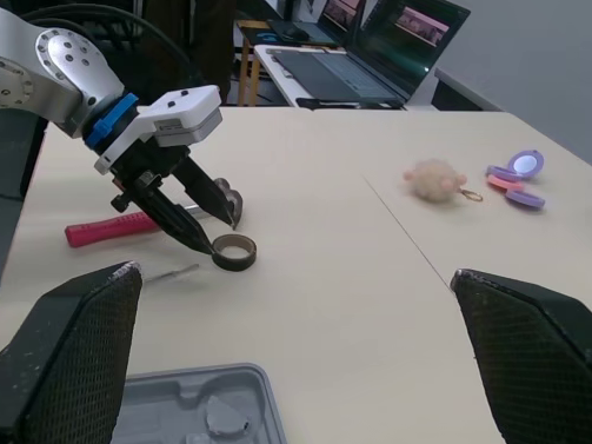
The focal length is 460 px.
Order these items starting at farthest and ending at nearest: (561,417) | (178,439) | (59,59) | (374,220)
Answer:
(374,220), (59,59), (178,439), (561,417)

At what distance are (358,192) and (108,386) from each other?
1.661ft

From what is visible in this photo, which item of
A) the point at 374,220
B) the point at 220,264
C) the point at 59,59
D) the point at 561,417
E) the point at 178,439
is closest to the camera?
the point at 561,417

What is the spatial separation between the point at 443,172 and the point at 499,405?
507 mm

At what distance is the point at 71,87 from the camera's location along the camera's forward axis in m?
0.332

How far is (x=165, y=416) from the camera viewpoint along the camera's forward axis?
27.7 cm

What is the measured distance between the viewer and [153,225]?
44.1 centimetres

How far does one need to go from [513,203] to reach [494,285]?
571mm

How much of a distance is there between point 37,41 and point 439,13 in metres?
1.050

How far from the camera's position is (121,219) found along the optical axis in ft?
1.416

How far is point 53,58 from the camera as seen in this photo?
1.072ft

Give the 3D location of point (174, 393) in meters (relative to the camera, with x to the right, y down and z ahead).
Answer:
(-0.080, 0.113, 0.292)

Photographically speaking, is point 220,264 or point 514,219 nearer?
point 220,264

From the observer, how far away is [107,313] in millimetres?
79

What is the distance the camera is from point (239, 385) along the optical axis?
0.302m

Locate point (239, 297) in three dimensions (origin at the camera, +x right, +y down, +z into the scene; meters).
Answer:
(-0.048, 0.064, 0.385)

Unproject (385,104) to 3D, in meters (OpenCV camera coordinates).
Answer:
(0.212, -0.282, 1.130)

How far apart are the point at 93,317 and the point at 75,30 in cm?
39.3

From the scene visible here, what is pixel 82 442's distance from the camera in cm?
6.5

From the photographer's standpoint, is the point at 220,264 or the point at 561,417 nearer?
the point at 561,417

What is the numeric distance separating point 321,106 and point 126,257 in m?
0.750

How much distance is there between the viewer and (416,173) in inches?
22.86

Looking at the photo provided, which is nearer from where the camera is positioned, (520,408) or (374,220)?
(520,408)
